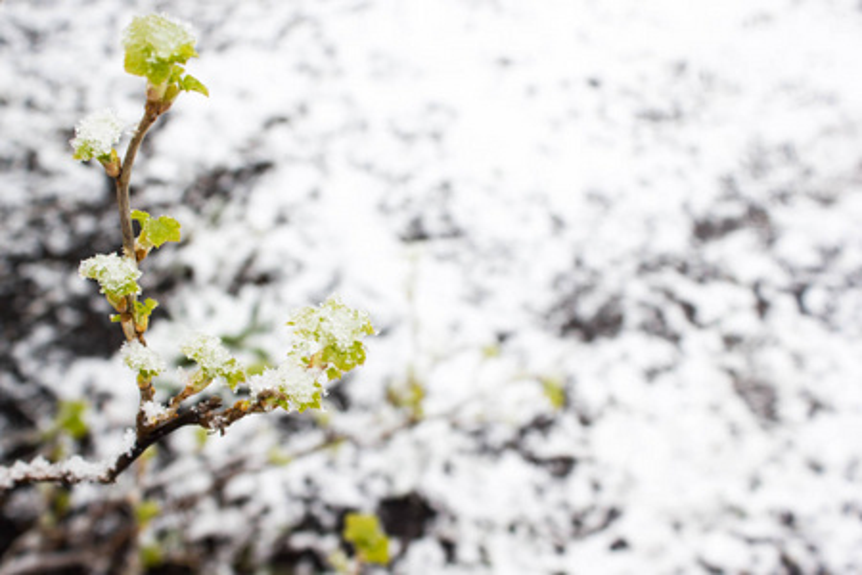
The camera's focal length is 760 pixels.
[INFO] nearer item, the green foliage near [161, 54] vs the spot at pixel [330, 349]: the green foliage near [161, 54]
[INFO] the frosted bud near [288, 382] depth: 0.19m
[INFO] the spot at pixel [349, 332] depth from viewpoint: 0.19m
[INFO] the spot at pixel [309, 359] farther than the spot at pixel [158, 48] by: 0.04m
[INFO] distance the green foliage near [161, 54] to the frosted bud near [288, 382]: 0.08m
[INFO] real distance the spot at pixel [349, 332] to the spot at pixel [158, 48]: 0.08m
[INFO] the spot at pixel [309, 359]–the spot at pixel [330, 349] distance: 0.01m
